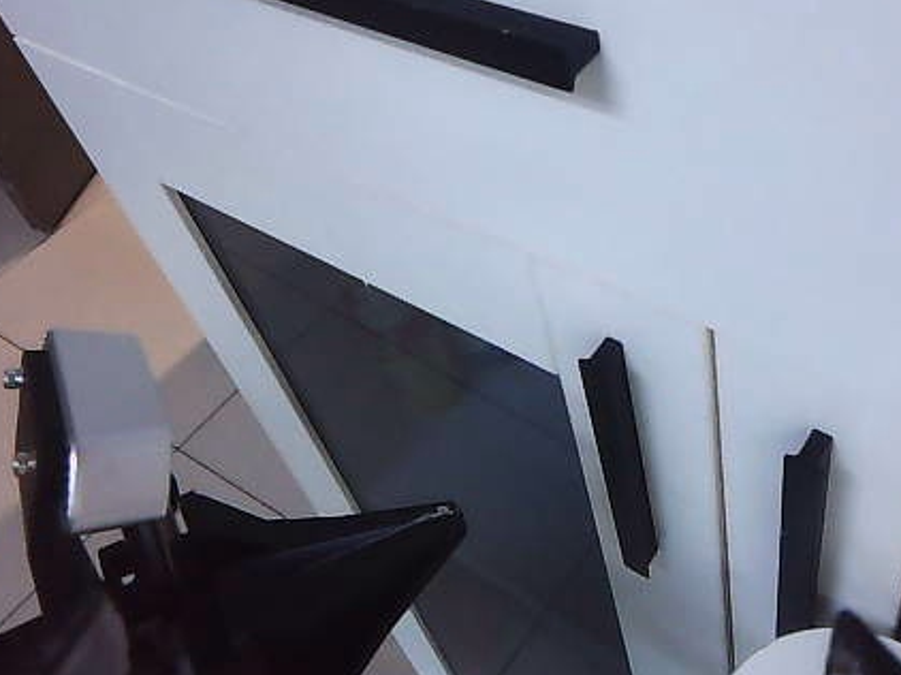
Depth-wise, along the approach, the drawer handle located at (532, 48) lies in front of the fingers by 0.17m.
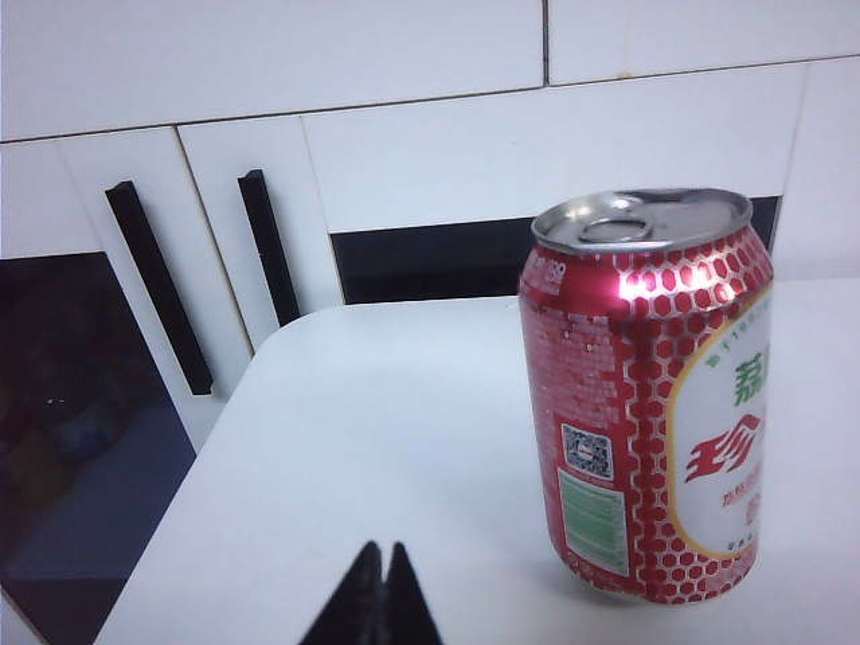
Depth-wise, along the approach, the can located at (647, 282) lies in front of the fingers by 0.06m.
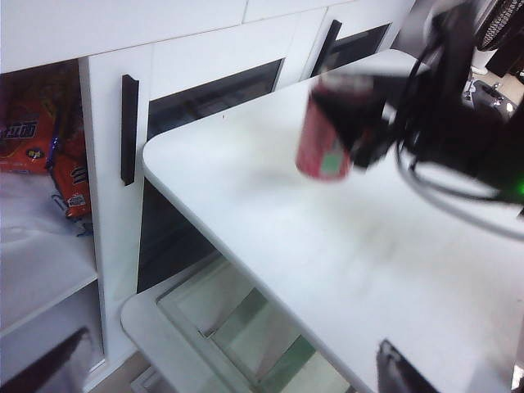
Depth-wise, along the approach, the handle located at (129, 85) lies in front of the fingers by 0.31m.
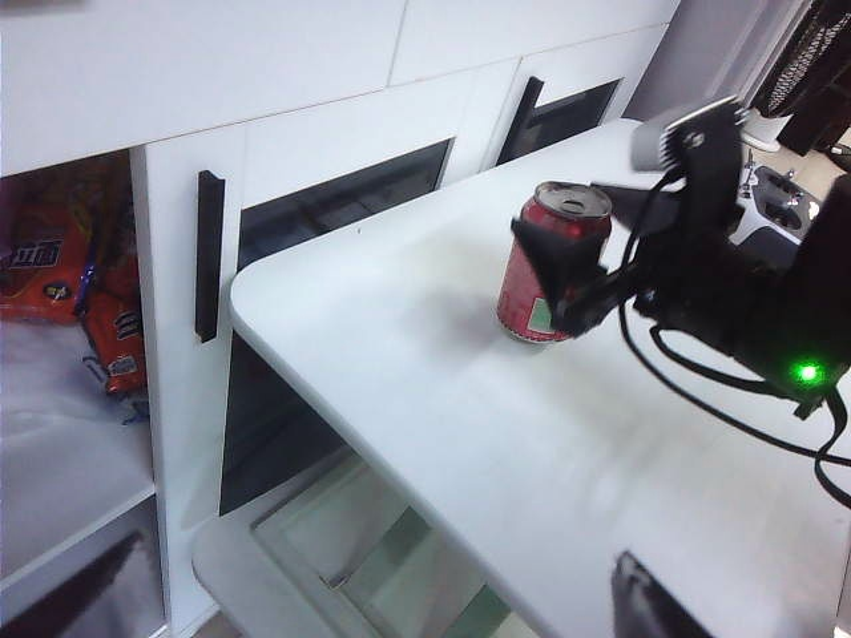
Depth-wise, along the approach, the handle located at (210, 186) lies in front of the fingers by 0.31m.
